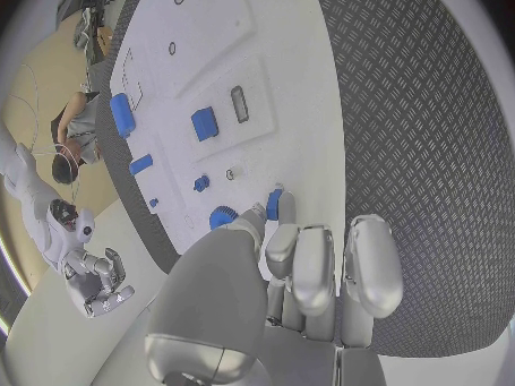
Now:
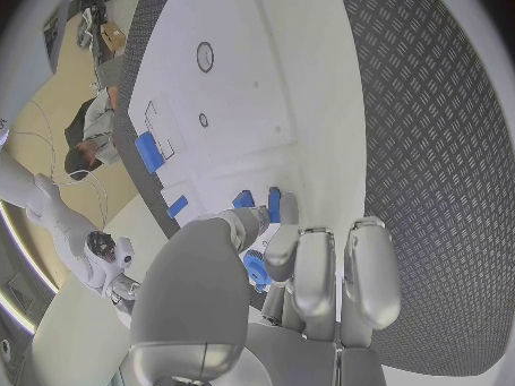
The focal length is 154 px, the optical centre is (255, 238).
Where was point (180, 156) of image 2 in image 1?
[150, 107]
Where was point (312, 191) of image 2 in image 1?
[277, 82]
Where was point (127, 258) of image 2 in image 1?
[86, 230]
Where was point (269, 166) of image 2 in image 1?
[231, 69]
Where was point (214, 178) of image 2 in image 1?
[179, 116]
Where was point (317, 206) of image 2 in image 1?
[284, 100]
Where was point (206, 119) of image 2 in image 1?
[175, 47]
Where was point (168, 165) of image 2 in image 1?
[138, 128]
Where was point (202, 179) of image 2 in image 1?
[167, 126]
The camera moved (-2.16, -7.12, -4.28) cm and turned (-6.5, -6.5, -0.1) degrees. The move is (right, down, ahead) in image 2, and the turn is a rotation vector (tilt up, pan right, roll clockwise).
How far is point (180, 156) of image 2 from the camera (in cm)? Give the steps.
In image 1: (150, 107)
Lens distortion: too large to triangulate
Estimated depth ≈ 20.5 cm
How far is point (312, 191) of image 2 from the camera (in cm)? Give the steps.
In image 1: (277, 82)
Lens distortion: too large to triangulate
Estimated depth ≈ 12.1 cm
